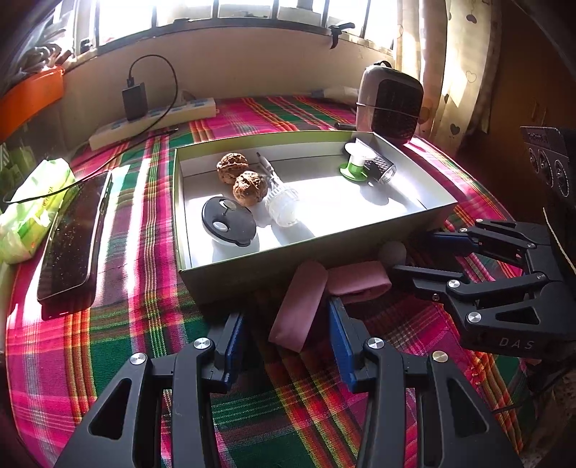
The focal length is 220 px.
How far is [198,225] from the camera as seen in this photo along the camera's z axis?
6.31 inches

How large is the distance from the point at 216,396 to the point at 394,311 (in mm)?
121

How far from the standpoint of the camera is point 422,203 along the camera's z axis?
213 mm

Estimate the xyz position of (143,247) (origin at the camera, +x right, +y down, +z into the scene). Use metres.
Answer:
(-0.110, 0.002, 0.144)

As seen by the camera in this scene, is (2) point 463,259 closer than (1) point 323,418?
No

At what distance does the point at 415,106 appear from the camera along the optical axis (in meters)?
0.266

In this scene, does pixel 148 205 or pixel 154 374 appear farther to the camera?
pixel 148 205

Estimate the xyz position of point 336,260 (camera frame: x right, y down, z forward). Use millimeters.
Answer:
(31, 10, 142)

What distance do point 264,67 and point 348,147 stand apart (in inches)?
15.54

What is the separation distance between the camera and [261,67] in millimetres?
404

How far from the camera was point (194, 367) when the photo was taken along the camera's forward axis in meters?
0.063

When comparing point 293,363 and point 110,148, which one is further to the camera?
point 110,148

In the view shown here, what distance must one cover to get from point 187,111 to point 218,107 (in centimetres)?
10.3

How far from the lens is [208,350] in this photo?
7.4 centimetres

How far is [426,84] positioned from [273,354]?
60.1cm

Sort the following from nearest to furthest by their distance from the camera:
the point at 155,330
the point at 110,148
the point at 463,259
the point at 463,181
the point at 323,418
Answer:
the point at 323,418 → the point at 155,330 → the point at 463,259 → the point at 110,148 → the point at 463,181

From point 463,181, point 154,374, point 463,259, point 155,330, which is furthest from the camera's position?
point 463,181

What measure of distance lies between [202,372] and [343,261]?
113 mm

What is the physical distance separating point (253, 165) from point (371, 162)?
0.423ft

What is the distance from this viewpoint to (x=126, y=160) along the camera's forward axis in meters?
0.230

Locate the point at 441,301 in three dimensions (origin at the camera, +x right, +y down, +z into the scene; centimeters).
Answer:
(8.9, 3.3, 10.2)

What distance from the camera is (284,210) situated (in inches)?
6.15

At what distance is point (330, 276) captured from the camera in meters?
0.124
